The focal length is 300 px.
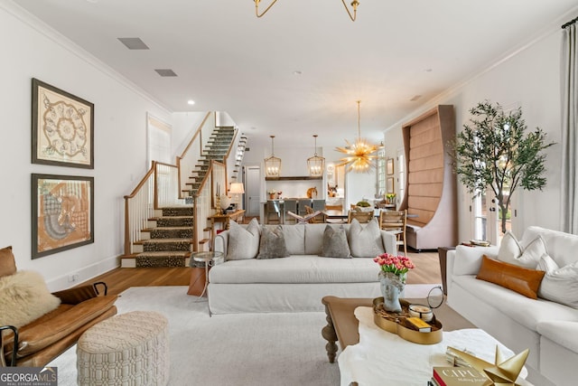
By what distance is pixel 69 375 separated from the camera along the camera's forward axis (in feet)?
6.95

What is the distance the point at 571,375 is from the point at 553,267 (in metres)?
0.93

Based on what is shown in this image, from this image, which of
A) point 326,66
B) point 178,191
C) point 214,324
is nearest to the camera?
point 214,324

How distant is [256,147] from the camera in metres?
12.7

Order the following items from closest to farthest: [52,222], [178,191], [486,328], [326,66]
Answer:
[486,328], [52,222], [326,66], [178,191]

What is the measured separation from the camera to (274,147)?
12.8m

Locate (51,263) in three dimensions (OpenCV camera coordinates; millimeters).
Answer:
(-2969, 882, 3711)

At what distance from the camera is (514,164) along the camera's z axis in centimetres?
363

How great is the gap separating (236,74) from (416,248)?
15.3ft

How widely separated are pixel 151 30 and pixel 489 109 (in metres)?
4.45

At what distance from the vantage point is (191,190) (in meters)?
7.74

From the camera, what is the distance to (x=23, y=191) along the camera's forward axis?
3.32 metres

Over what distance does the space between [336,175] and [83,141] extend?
33.0 feet

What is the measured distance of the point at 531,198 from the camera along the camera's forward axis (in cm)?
395

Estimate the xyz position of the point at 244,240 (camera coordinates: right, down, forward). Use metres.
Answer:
(-0.54, 0.57, 3.60)

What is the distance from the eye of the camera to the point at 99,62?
457 cm

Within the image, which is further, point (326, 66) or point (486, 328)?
point (326, 66)

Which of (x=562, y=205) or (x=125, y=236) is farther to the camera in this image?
(x=125, y=236)

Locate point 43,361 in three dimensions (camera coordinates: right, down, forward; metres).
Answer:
(-1.45, 0.99, 1.75)

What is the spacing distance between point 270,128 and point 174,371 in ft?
26.4

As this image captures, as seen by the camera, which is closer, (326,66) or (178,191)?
(326,66)

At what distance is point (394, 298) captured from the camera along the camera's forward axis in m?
1.95

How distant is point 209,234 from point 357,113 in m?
4.69
